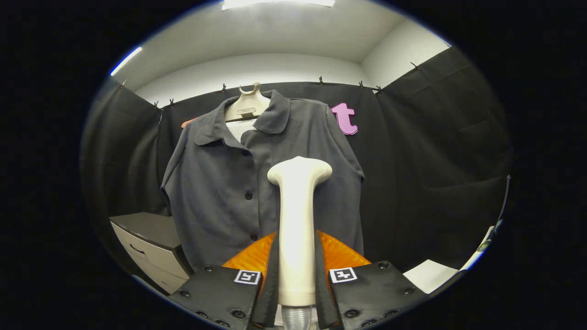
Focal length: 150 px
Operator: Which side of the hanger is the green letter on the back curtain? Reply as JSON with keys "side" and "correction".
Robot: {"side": "right", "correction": "The letter is pink or purple, not green."}
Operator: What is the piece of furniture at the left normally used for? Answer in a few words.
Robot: Storing things in drawers
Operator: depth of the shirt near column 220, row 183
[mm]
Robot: 272 millimeters.
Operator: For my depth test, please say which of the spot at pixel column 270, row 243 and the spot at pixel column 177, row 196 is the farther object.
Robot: The spot at pixel column 177, row 196.
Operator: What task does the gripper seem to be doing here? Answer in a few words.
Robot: Steaming a hanging garment
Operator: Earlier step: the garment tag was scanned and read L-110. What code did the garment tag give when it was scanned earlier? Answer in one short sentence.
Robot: The garment tag read L-110.
